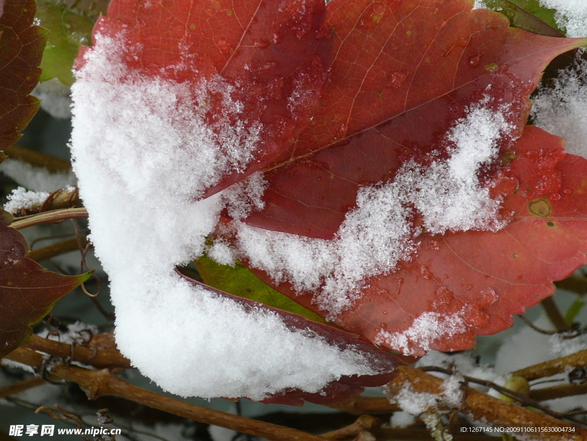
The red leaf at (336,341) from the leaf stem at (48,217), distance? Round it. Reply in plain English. Around 0.05 meters.
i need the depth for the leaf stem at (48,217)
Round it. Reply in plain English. Its depth is about 0.11 meters.
